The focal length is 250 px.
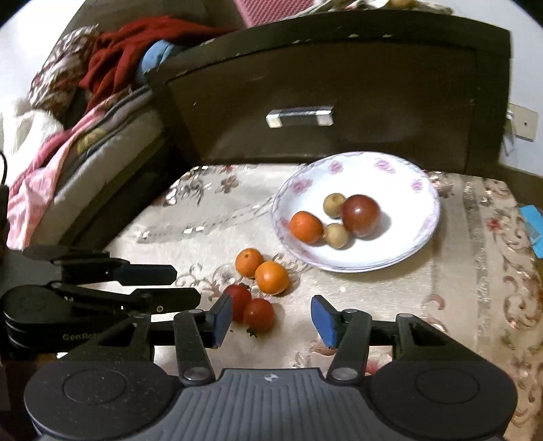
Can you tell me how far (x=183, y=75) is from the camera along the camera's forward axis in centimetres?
32.1

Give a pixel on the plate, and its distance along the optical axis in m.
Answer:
(421, 237), 0.198 m

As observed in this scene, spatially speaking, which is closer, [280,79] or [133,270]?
[133,270]

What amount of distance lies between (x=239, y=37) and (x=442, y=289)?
37.1 cm

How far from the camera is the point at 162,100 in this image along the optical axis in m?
0.376

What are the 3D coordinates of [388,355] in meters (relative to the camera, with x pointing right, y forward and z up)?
(0.092, 0.171, -0.093)

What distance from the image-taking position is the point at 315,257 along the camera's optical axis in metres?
0.236

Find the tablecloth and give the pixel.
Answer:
(390, 305)

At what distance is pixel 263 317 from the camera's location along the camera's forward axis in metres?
0.209

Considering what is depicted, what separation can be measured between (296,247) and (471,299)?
0.180m

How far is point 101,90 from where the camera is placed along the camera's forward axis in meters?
0.359

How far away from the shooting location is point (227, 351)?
0.715 feet

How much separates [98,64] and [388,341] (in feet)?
2.168

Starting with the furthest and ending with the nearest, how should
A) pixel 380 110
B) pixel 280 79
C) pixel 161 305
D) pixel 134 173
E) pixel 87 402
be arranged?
pixel 134 173 > pixel 280 79 > pixel 380 110 > pixel 161 305 > pixel 87 402

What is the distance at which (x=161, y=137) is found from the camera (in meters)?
0.452

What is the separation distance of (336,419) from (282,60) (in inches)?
13.39

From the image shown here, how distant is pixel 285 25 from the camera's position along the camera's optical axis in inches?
8.46

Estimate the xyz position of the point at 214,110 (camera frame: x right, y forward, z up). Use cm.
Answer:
(-9.5, 36.0, 20.8)

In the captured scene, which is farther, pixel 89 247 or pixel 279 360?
pixel 89 247
